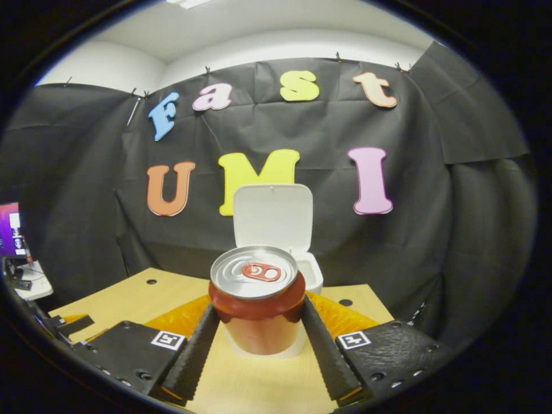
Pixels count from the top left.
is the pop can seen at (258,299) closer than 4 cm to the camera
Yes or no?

No.

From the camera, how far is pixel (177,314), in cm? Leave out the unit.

8.7

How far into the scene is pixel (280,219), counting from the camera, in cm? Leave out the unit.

44.0

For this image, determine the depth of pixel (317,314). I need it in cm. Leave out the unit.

9.5

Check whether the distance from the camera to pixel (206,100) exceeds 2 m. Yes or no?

No.

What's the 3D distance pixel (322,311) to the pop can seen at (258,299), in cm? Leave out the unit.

4.7

